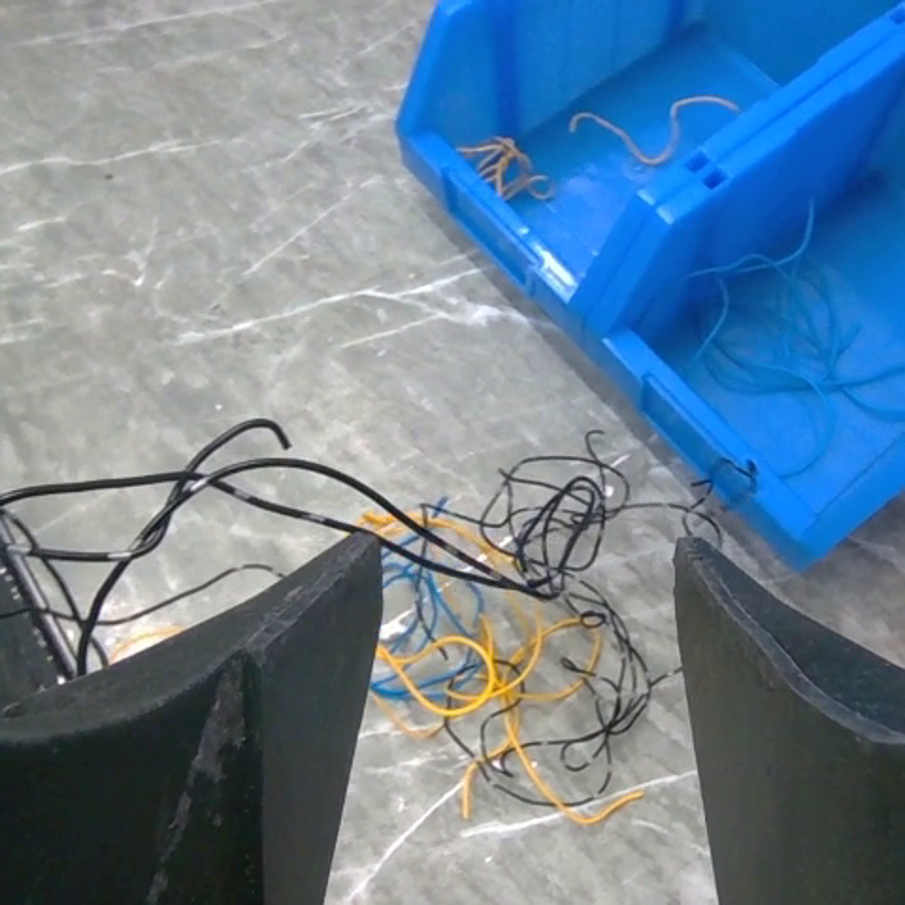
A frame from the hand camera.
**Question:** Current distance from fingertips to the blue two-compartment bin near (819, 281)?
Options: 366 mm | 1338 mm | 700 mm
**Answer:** 366 mm

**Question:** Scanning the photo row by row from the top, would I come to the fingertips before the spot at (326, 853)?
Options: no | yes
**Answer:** yes

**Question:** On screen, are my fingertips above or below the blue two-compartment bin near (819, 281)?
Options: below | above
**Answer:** below

